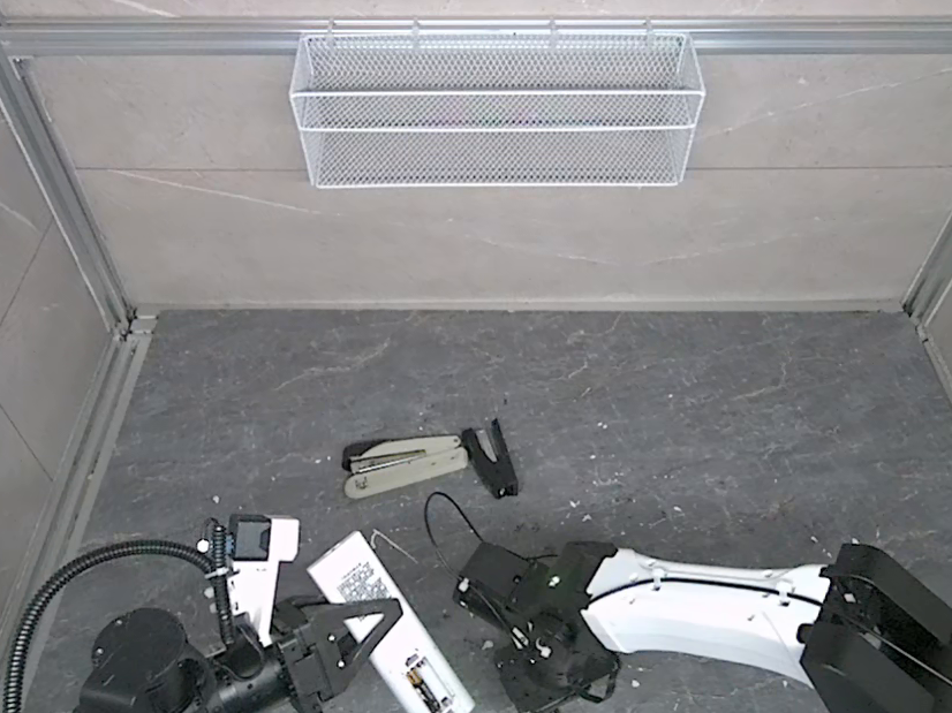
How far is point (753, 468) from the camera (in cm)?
105.7
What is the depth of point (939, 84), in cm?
99.6
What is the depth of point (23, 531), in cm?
104.8
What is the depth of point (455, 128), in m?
0.898
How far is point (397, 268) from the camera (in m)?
1.200
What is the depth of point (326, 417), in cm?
110.8
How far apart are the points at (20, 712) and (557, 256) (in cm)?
87.0
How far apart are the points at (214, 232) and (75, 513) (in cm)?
41.1
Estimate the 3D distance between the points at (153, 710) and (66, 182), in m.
0.783
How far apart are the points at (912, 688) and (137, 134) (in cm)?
99.9
